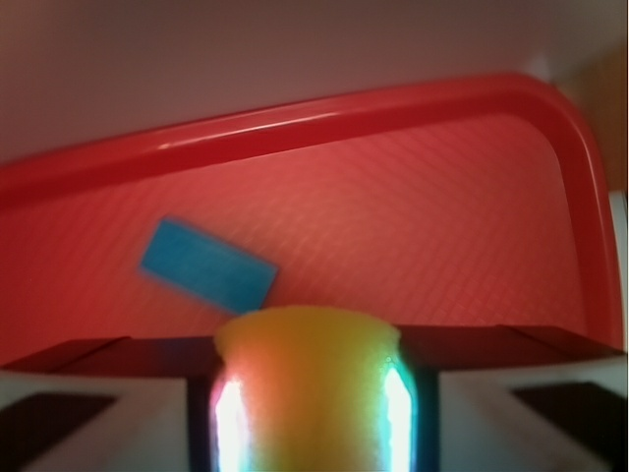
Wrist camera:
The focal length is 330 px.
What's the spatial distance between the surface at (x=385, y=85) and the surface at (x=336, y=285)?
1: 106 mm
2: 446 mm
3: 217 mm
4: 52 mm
1: 106 mm
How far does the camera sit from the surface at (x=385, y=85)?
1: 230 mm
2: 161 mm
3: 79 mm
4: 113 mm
2: 161 mm
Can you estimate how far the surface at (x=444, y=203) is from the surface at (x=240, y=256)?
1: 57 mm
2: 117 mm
2: 117 mm
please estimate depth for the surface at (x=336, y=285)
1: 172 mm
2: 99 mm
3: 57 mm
1: 172 mm
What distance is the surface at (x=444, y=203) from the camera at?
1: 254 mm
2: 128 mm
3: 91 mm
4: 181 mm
4: 181 mm
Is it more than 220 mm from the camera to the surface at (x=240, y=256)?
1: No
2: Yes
1: No
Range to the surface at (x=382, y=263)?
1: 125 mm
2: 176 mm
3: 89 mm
2: 176 mm
